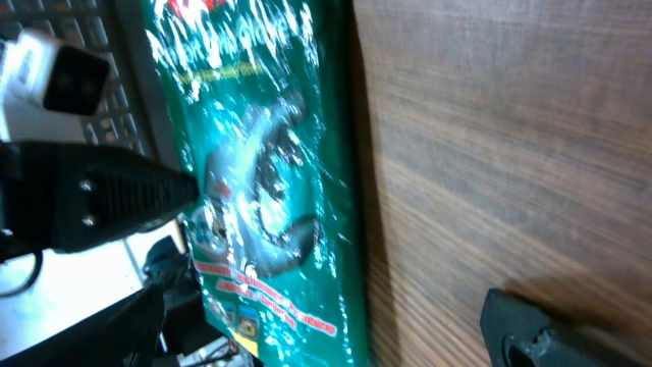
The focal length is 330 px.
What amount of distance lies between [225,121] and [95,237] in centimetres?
11.7

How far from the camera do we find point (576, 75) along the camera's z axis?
2.49 inches

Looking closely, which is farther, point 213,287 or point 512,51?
point 213,287

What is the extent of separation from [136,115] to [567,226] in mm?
458

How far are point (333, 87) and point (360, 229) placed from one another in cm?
6.1

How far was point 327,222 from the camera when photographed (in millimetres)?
133

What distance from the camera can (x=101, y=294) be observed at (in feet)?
9.309

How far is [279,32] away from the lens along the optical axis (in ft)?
0.382

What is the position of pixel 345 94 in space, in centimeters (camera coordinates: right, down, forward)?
(0.8, -3.1, 11.6)

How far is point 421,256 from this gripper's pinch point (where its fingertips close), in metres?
0.042

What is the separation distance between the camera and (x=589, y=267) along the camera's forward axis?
0.072m

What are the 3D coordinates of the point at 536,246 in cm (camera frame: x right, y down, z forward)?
(5.2, 1.6, 8.1)

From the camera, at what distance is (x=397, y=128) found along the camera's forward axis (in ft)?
0.349

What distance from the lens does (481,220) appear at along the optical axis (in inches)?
3.60

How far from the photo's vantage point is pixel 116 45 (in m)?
0.371

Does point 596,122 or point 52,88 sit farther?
point 52,88

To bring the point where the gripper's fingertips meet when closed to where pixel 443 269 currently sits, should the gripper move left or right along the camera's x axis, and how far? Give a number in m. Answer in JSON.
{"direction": "right", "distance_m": 0.040}

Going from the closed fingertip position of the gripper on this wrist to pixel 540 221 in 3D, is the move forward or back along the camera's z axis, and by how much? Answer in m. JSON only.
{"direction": "back", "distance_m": 0.017}

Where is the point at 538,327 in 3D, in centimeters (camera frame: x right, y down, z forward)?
(4.7, 3.2, 7.1)

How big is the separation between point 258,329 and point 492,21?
19.7 centimetres

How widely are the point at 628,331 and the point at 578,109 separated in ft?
0.160

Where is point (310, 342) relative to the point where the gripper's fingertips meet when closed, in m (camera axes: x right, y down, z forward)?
(-0.006, 0.049, 0.077)

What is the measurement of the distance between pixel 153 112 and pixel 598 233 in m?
0.466

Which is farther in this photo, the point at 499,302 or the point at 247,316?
the point at 247,316

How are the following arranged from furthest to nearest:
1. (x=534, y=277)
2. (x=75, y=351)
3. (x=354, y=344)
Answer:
(x=354, y=344) > (x=534, y=277) > (x=75, y=351)

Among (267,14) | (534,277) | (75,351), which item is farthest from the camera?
(267,14)

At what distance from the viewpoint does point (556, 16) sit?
0.207 ft
